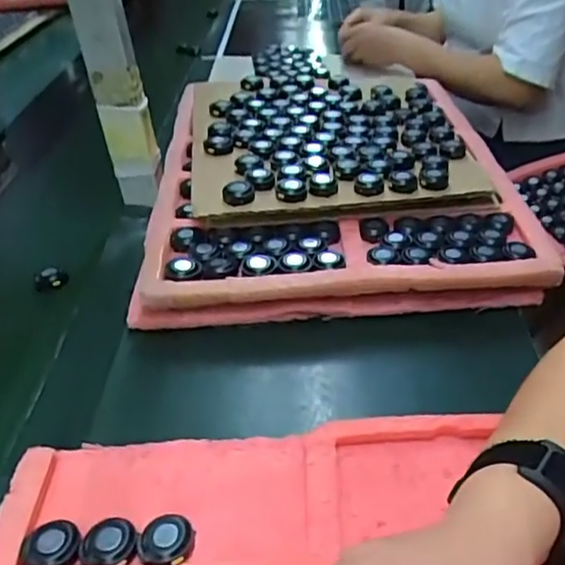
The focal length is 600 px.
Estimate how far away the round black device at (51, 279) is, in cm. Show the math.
Edges: (34, 281), (68, 275)
Real span ≈ 3.5 cm
Span in pixels = √((68 − 34)² + (281 − 275)²) = 35 px
Depth = focal length × real span / span in pixels = 600 × 3.5 / 35 = 60.0 cm
